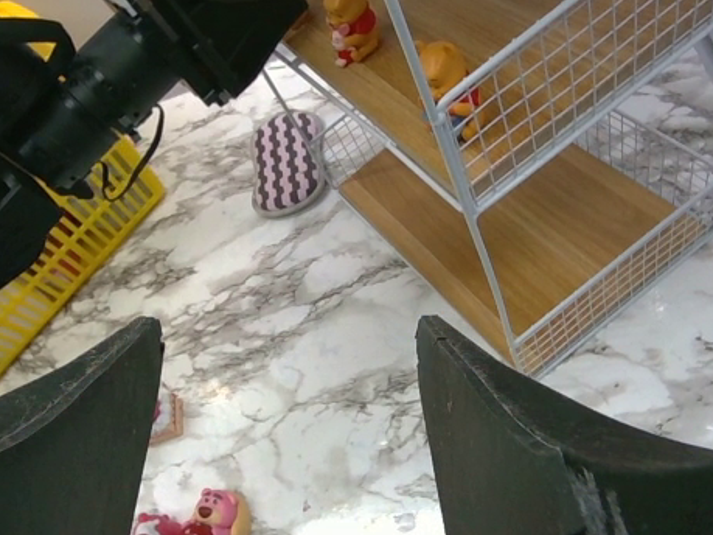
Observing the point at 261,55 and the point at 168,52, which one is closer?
the point at 168,52

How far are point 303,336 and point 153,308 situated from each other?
0.206 m

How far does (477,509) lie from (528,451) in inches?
1.11

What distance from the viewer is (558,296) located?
51.9 cm

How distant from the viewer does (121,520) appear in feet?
0.381

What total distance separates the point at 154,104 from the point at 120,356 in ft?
1.017

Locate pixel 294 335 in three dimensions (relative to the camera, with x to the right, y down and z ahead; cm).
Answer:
(-6.3, 6.7, 60.8)

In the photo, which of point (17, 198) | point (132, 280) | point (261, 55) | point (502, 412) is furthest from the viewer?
point (132, 280)

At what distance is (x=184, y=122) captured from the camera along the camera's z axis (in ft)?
2.796

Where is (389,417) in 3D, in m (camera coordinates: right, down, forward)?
(0.027, 0.129, 0.532)

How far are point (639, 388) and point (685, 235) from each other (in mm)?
123

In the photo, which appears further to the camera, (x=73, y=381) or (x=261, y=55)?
(x=261, y=55)

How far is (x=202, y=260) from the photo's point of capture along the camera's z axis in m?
0.704

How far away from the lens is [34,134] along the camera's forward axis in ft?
1.147

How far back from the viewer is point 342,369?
0.571 m

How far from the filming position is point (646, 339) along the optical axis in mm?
490

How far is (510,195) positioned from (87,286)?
0.524 metres

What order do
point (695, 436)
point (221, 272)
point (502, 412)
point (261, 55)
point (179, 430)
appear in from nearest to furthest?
1. point (502, 412)
2. point (261, 55)
3. point (695, 436)
4. point (179, 430)
5. point (221, 272)

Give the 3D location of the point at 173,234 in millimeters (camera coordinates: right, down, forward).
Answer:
(-228, -42, 744)

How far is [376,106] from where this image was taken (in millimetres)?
358

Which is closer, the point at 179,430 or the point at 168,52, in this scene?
the point at 168,52

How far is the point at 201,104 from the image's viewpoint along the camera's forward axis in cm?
86.0

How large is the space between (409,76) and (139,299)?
0.478 metres
